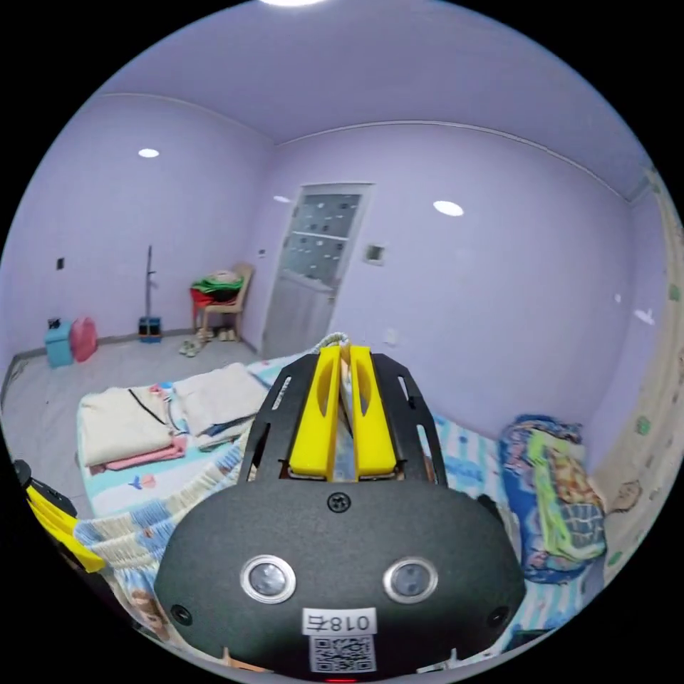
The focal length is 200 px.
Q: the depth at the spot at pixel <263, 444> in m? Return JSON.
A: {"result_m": 0.07}
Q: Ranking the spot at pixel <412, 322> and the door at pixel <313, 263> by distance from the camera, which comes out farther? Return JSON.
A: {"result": "door at pixel <313, 263>"}
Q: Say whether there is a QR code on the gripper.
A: Yes, there is one.
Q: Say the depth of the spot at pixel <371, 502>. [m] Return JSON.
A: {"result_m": 0.04}
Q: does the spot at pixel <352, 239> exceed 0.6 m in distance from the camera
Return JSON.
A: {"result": true}
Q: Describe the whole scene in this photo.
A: A fisheye view shows a bedroom with pale purple walls, with a black and yellow gripper in the foreground above a bed. Clothes and patterned fabrics lie on the bed, and a patterned curtain hangs on the right. Across the room are a chair piled with clothes, some shoes, a blue bin and a pink bag.
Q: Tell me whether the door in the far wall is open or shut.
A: The door is shut.
